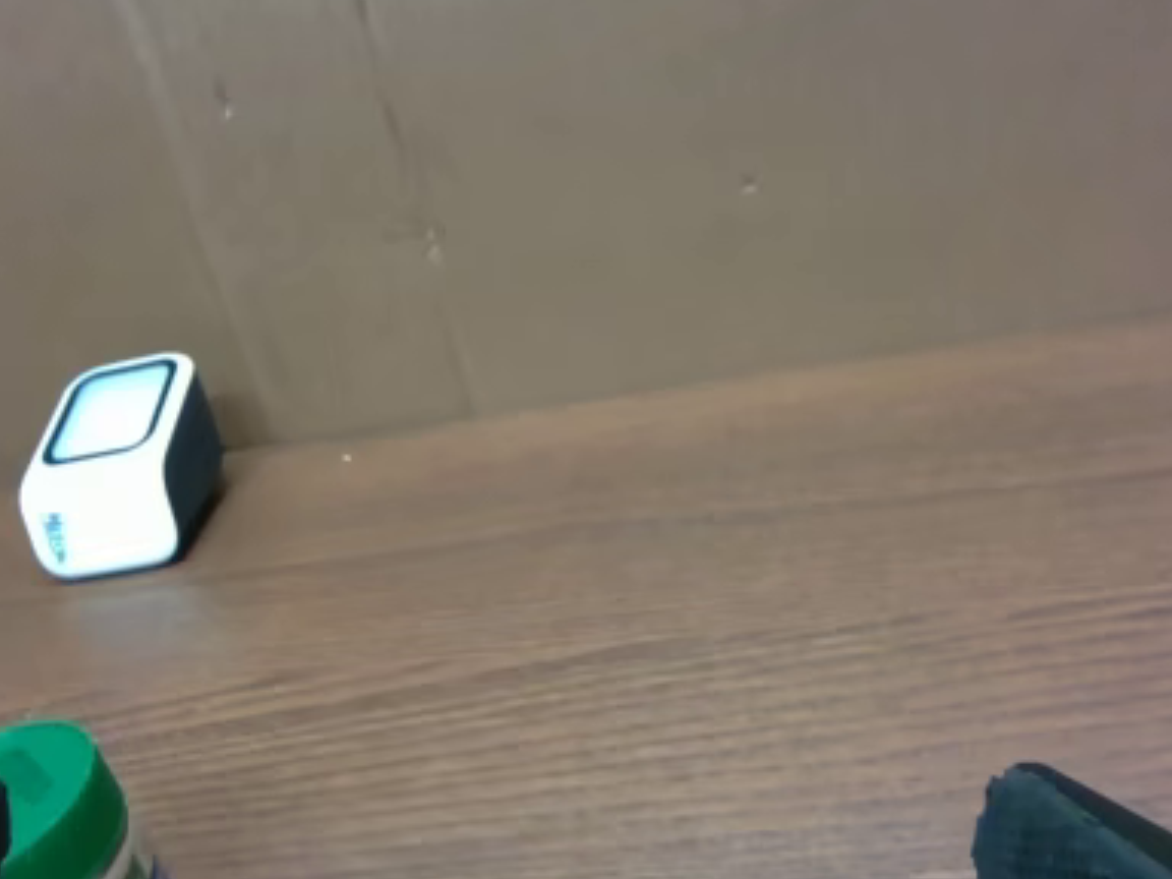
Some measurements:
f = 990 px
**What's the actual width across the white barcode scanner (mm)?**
113 millimetres

